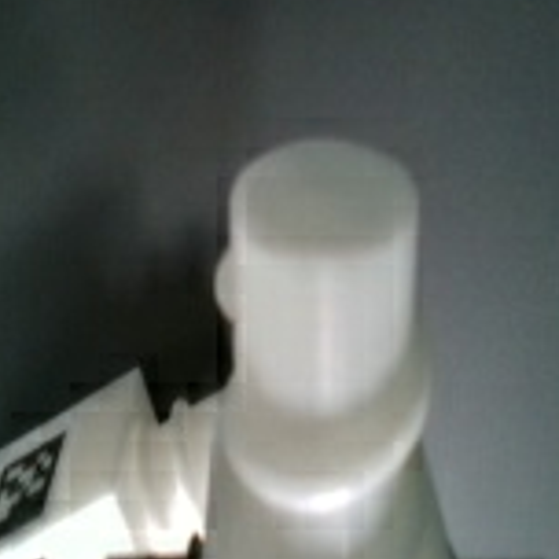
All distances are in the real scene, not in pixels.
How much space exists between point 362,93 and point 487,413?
0.223ft

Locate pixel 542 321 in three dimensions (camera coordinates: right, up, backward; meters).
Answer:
(0.073, -0.007, -0.162)

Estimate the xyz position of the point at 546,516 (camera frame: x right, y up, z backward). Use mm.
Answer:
(83, -42, -181)

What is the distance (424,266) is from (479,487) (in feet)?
0.16

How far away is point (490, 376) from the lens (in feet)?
0.55

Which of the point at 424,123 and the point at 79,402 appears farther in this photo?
the point at 79,402

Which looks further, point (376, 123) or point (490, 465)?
point (490, 465)

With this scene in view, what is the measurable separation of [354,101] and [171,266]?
5.4cm

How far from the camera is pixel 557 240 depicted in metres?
0.16

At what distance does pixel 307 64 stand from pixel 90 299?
0.07 meters

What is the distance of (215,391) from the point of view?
166 mm

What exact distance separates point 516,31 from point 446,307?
4.4 centimetres

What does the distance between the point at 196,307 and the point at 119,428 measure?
27mm

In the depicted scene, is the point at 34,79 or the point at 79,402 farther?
the point at 79,402

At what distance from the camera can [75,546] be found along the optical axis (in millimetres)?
142

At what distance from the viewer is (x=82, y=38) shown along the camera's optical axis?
139 millimetres

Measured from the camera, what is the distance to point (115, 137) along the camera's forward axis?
0.480 ft

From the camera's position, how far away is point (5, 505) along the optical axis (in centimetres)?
15.4

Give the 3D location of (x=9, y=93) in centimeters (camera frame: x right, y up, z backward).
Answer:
(-6.6, 2.5, -14.3)

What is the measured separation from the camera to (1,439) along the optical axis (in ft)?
0.56

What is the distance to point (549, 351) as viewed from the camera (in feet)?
0.54
